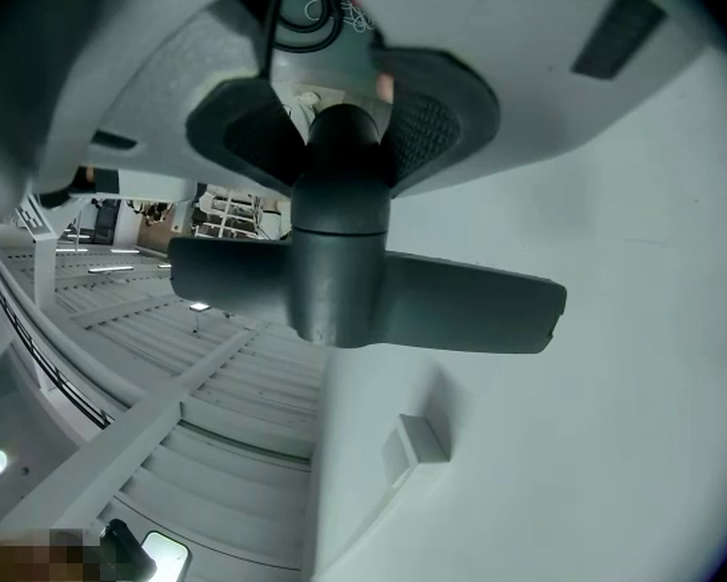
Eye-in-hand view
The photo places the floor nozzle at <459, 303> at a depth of 84 mm.
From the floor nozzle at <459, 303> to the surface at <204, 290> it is 127 mm.
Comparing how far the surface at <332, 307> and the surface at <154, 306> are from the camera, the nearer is the surface at <332, 307>.
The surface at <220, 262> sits 90 mm from the camera.
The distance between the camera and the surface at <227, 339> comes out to 2385 mm.
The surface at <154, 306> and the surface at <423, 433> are 4076 mm apart.
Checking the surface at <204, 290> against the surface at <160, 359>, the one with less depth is the surface at <204, 290>.
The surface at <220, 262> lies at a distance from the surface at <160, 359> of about 2630 mm.
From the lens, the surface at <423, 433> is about 226 mm away.
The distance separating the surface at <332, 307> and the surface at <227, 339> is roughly 3040 mm.
